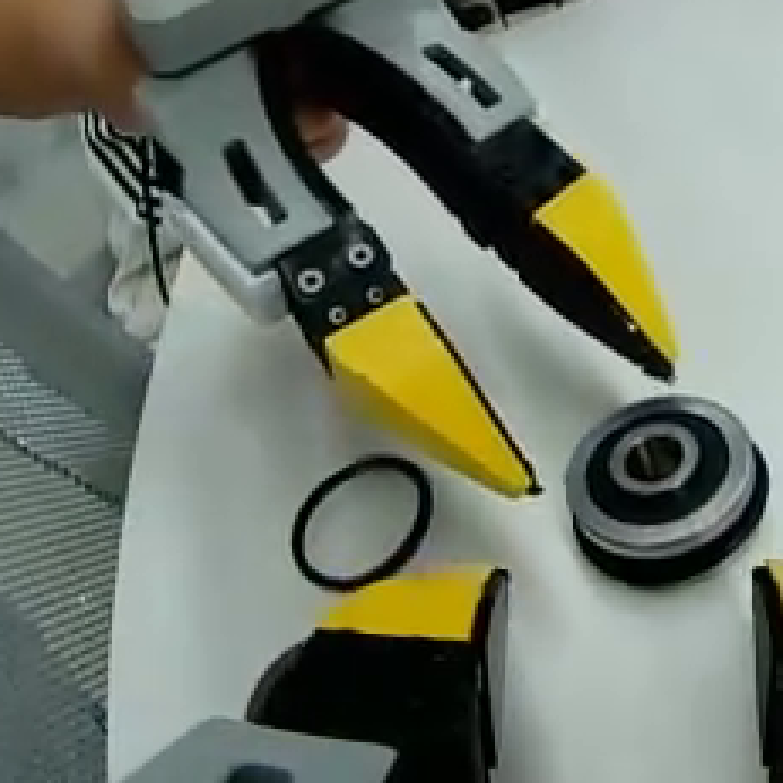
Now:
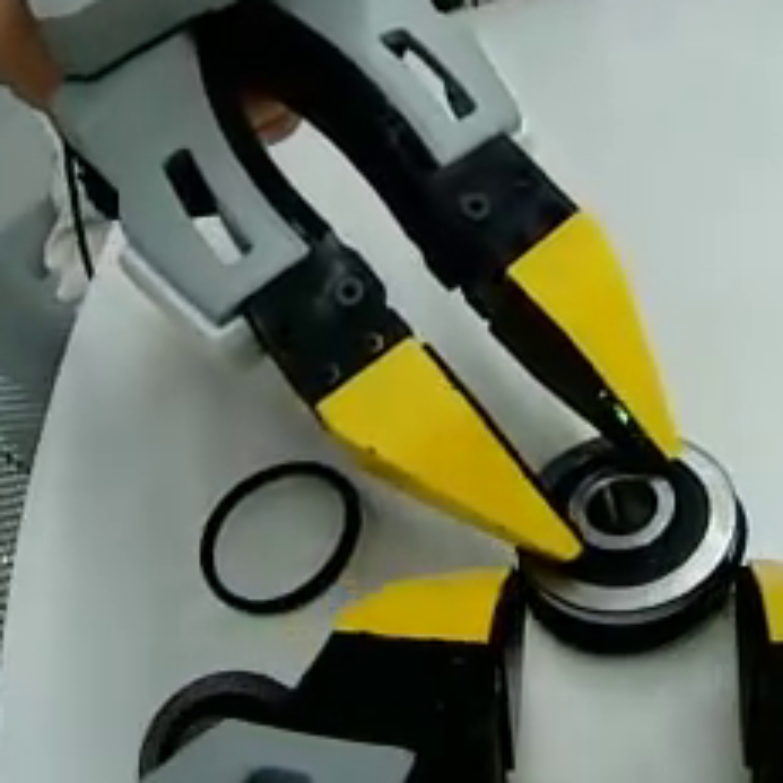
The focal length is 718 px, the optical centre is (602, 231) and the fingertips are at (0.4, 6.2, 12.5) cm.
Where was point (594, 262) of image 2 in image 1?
[604, 212]
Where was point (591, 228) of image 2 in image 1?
[599, 187]
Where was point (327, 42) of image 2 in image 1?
[375, 53]
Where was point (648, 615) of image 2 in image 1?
[676, 548]
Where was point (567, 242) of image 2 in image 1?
[580, 196]
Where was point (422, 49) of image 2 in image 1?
[455, 59]
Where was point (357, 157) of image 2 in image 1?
[404, 151]
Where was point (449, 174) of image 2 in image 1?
[483, 148]
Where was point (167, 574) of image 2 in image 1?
[261, 562]
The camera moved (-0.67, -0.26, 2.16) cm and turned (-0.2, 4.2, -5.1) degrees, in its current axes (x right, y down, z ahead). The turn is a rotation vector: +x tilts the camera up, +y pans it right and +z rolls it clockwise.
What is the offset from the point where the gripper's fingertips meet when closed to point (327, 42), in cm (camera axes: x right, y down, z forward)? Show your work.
Match in image 1: (375, 53)
Lens distortion: too large to triangulate
Depth ≈ 13.7 cm
Right of the camera ≈ -5.7 cm
Down from the camera ≈ -3.9 cm
Offset = (right, down, depth) - fingertips = (-5.7, -3.9, 13.7) - (0.4, 6.2, 12.5) = (-6.1, -10.1, 1.2) cm
If I closed now, would that point be between the fingertips? no
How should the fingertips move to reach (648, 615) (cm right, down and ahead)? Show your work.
Match in image 1: (676, 548)
Lens distortion: too large to triangulate
Depth ≈ 10.8 cm
Right of the camera ≈ 0.8 cm
Down from the camera ≈ 6.5 cm
Offset = (right, down, depth) - fingertips = (0.8, 6.5, 10.8) - (0.4, 6.2, 12.5) = (0.4, 0.3, -1.7) cm
If I closed now, would that point be between the fingertips? yes
